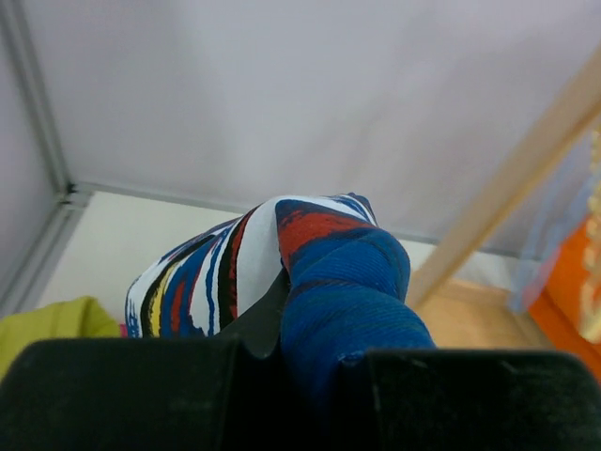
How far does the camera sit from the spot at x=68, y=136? 63.0 cm
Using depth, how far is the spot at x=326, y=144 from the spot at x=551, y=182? 48.6 cm
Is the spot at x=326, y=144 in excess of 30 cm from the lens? Yep
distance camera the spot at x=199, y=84 56.8 cm
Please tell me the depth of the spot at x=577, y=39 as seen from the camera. 54.0 cm
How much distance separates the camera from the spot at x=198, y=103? 59.2 cm
